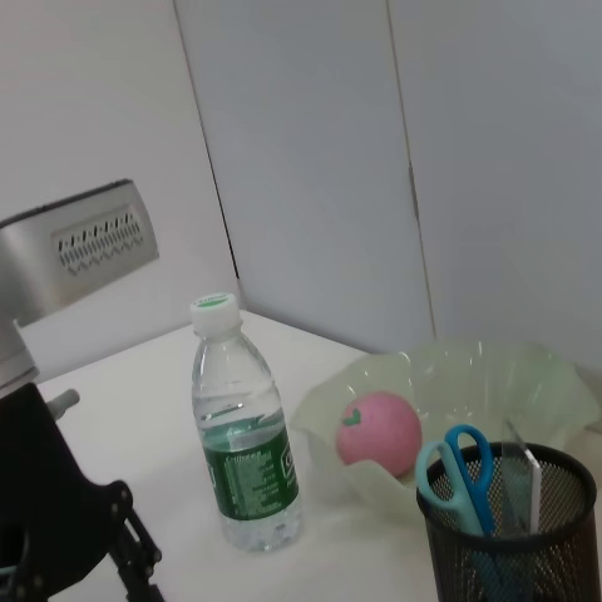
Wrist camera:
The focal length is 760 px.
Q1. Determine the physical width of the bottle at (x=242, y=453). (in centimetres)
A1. 5.8 cm

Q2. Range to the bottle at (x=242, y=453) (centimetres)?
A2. 49.9 cm

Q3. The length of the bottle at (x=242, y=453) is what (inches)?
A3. 7.1 in

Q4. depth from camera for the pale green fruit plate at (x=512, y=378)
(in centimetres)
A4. 60.8 cm

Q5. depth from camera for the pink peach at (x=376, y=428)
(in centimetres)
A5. 55.4 cm

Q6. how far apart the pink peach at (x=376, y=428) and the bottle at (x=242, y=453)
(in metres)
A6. 0.111 m

